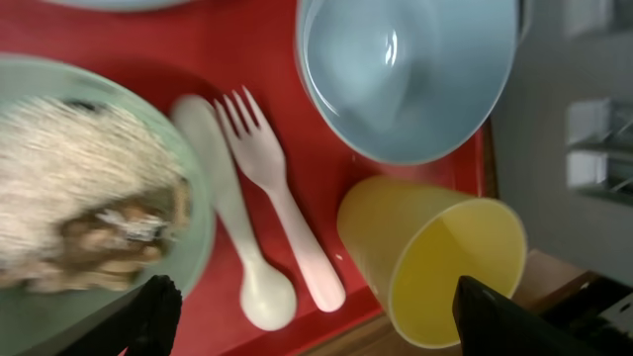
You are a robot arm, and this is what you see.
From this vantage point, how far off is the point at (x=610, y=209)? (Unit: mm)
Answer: 189 mm.
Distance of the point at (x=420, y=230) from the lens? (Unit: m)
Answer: 0.125 m.
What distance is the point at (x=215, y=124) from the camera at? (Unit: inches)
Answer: 6.6 in.
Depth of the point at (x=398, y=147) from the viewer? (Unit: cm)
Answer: 17.1 cm.
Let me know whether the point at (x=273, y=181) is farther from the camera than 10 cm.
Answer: Yes.
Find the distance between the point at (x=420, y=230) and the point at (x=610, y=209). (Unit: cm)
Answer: 14.9 cm.
